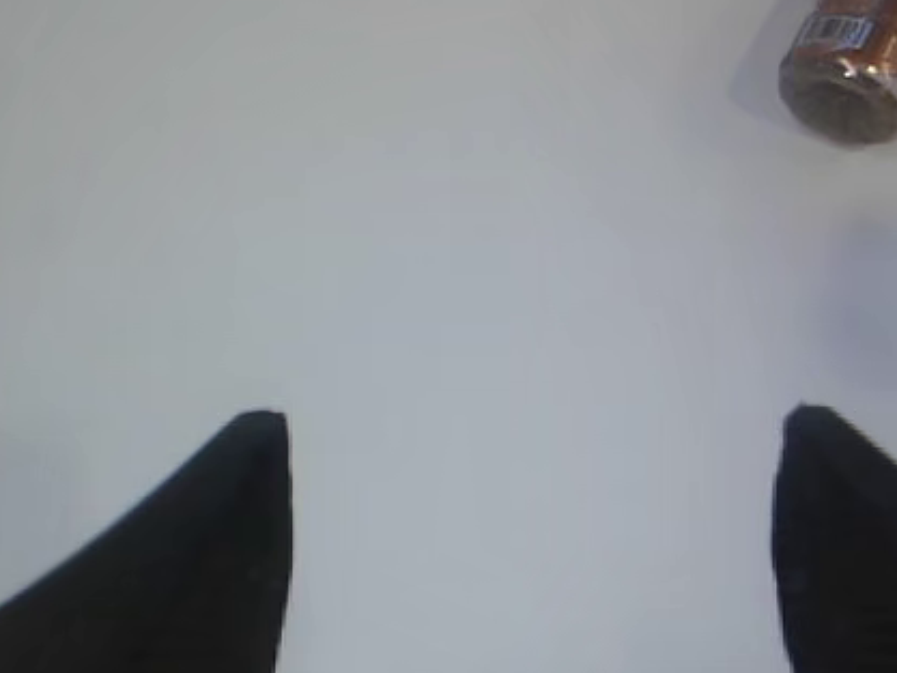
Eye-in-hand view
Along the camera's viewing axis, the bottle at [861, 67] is 16.5 in out.
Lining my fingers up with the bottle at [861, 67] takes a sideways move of 5.3 in to the right.
